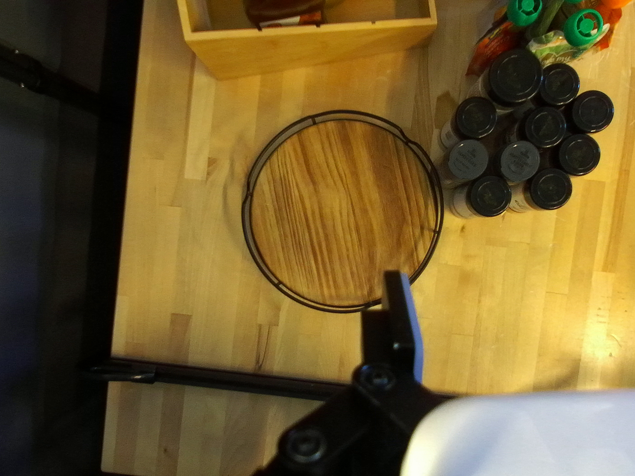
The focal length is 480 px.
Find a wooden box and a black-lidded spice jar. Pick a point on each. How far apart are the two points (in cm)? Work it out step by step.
Wooden box: at (373, 26), depth: about 51.6 cm
Black-lidded spice jar: at (470, 125), depth: about 49.6 cm
Difference across the image: about 15.0 cm
Depth difference = 51.6 - 49.6 = 2.0 cm
Total distance = sqrt(difference across the image^2 + depth difference^2) = sqrt(15.0^2 + 2.0^2) = 15.1 cm
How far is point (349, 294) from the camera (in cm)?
59.2
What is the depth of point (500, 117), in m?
0.513
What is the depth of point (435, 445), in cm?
7.4
